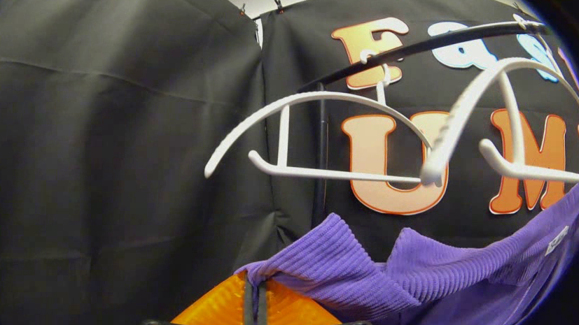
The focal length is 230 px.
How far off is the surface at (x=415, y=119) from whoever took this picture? around 503mm
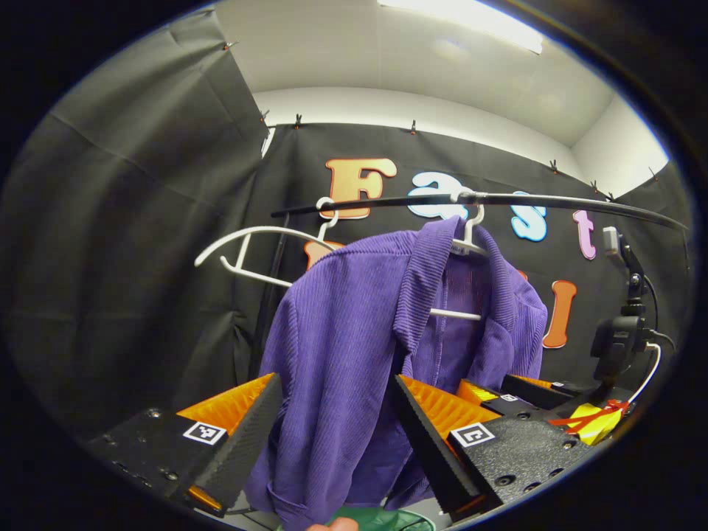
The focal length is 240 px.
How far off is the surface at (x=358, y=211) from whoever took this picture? around 817mm
